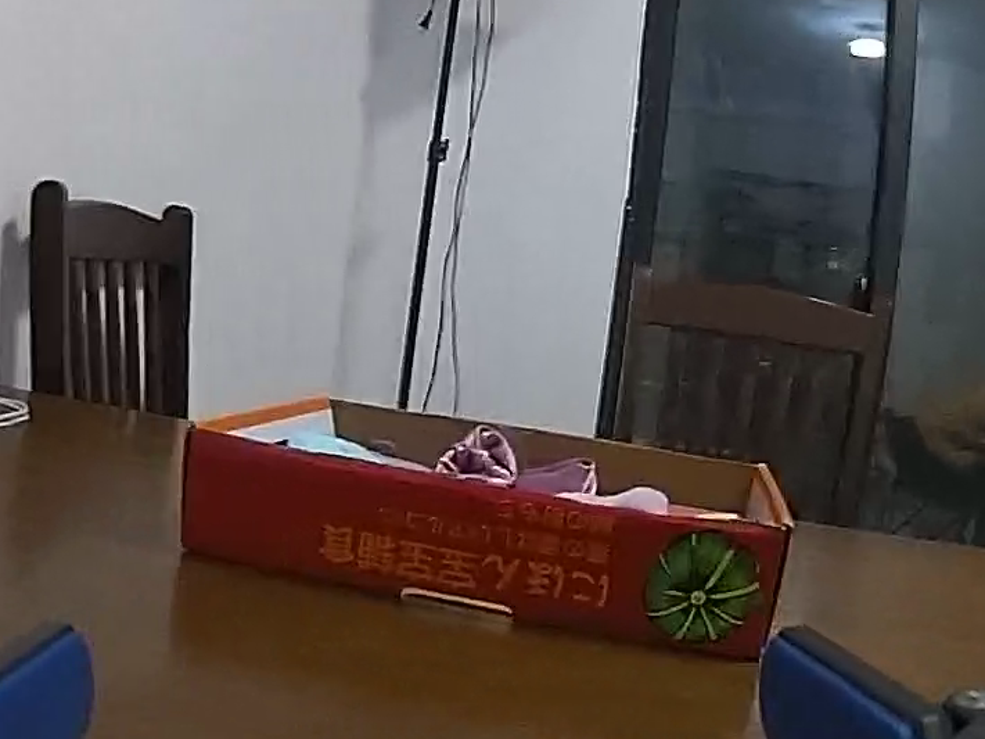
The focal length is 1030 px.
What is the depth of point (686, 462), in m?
0.720
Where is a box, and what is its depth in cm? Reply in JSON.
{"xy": [691, 583], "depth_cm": 49.8}
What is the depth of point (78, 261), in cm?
119.5
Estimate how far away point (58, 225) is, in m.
1.119
